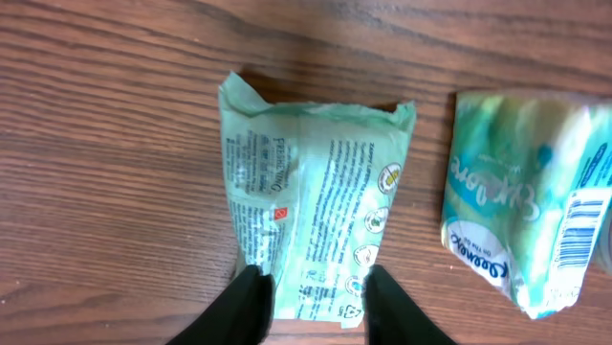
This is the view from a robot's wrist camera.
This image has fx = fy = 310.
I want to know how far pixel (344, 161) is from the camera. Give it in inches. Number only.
4.6

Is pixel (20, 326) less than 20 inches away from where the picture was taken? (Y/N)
Y

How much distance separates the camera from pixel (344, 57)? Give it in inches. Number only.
5.2

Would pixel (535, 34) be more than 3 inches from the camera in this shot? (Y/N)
Y

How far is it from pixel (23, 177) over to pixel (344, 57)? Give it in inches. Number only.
6.6

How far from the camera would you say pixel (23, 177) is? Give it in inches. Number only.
6.0

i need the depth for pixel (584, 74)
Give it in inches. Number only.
5.2

